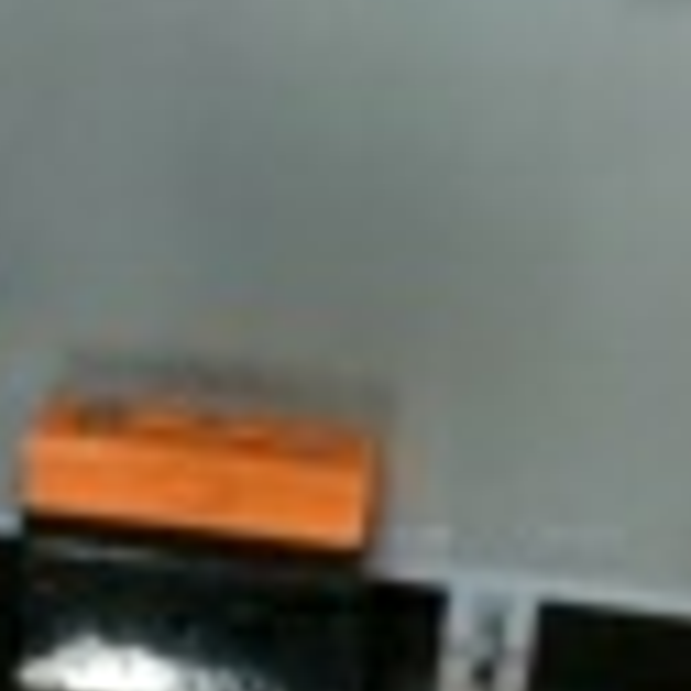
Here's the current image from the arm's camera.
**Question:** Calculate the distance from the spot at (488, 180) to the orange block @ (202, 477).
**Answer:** 6.8 cm

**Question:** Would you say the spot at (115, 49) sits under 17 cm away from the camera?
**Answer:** no

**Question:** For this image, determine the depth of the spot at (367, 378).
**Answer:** 28.2 cm

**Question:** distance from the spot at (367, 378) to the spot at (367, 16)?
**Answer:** 6.0 cm

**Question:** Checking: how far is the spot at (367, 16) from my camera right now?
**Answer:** 26.2 cm

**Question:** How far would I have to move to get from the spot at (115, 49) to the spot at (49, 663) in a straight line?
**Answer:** 10.5 cm

